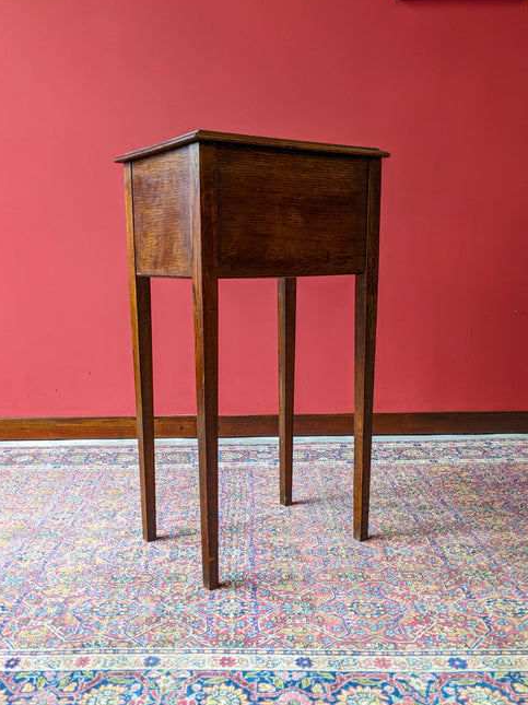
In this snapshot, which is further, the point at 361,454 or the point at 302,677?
the point at 361,454

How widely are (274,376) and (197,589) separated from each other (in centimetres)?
113

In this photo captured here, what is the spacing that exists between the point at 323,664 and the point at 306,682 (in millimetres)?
59

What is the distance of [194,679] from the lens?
103 cm

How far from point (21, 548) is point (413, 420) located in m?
1.43

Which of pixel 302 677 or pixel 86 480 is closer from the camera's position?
pixel 302 677

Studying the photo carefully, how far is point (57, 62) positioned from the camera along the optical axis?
87.8 inches

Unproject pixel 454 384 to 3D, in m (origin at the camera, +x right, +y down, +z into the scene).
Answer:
(0.69, 0.12, 2.41)

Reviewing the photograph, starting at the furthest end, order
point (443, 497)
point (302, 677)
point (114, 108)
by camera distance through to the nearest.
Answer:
1. point (114, 108)
2. point (443, 497)
3. point (302, 677)

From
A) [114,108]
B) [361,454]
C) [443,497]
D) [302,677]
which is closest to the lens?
[302,677]

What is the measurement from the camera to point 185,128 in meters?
2.27

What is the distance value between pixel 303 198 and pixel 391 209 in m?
1.06

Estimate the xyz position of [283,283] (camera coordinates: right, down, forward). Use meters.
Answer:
(0.05, -0.17, 1.69)

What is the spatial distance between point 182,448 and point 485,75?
1635 millimetres

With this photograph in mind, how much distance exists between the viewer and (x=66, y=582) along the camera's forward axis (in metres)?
1.36

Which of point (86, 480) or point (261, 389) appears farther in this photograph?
point (261, 389)

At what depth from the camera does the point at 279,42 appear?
7.37ft

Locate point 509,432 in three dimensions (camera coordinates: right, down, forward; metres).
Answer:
(0.90, 0.29, 2.44)

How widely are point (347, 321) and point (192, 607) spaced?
1330mm

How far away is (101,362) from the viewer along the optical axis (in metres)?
2.36

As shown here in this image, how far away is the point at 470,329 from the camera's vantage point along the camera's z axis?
239 centimetres

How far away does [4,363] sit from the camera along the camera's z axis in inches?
92.2

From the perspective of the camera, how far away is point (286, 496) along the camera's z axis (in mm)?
1770
